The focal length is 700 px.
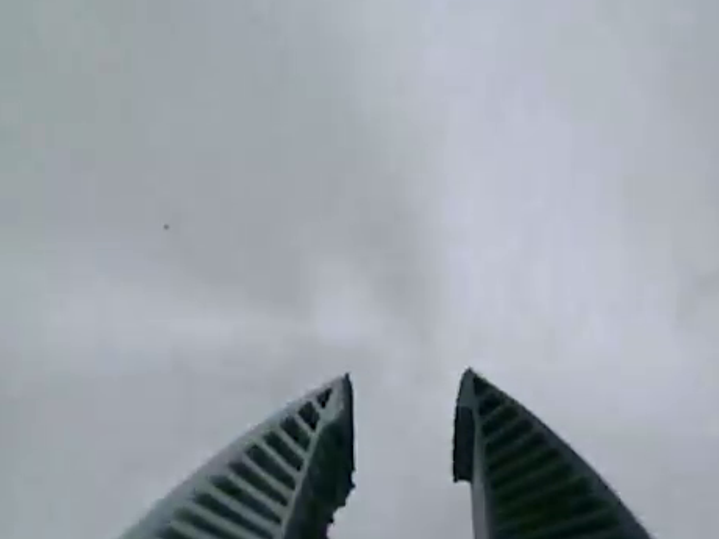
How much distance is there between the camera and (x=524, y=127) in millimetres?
134

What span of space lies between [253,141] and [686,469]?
0.372 ft

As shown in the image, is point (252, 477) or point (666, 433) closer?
point (252, 477)

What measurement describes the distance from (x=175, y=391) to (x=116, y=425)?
1.4cm

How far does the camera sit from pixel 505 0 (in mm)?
129

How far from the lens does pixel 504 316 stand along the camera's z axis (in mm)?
142

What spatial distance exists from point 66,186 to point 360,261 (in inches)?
2.23

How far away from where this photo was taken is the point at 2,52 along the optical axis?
13.0cm

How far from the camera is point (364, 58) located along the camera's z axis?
0.429 feet

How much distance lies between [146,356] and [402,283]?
0.053m

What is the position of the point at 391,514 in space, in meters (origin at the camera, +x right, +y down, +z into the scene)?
(0.007, 0.052, 0.150)

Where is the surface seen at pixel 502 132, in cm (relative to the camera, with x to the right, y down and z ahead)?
(2.7, -2.6, 13.4)

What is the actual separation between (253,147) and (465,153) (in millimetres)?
40

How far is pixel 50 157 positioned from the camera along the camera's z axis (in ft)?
0.439

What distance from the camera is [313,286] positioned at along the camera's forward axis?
140 mm

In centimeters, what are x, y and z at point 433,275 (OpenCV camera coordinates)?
(1.5, 0.1, 14.0)

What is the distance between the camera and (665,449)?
0.486ft

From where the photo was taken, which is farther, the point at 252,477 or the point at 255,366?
the point at 255,366

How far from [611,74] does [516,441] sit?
0.072m

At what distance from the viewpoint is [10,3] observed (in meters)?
0.128
